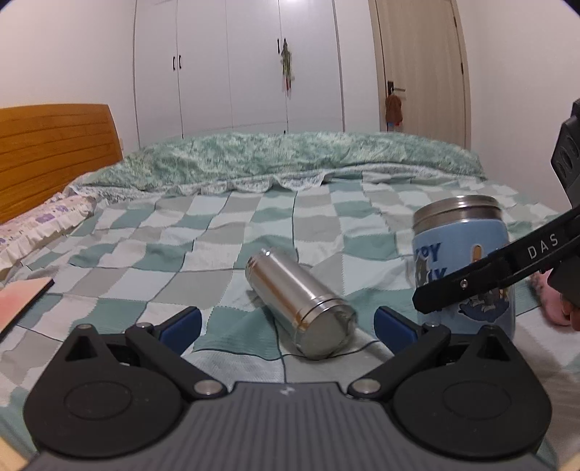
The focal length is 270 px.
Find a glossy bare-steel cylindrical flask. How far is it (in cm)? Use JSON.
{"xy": [299, 308], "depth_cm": 24.1}
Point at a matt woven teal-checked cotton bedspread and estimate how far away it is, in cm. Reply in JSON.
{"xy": [218, 232], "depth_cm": 57.0}
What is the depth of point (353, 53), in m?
1.74
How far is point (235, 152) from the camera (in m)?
1.05
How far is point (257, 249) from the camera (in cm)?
47.6
